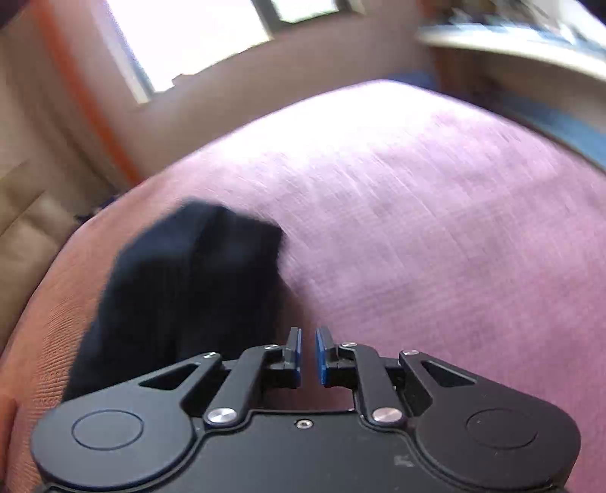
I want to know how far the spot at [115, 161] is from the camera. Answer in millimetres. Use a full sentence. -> From the viewpoint of this photo, the spot at [115, 161] is 1549 millimetres away.
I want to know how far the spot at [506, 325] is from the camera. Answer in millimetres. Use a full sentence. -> From the viewpoint of this photo, the spot at [506, 325] is 186 millimetres away.
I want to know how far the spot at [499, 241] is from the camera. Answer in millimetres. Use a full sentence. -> From the viewpoint of this photo, the spot at [499, 241] is 242 millimetres away.
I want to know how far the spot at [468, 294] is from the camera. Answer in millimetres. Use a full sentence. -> From the viewpoint of this photo, the spot at [468, 294] is 220 millimetres away.
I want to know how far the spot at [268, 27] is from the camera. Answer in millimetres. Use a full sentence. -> From the viewpoint of this photo, the spot at [268, 27] is 1321 millimetres away.
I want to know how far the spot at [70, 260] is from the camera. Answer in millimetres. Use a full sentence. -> From the viewpoint of this photo, the spot at [70, 260] is 899 millimetres away.
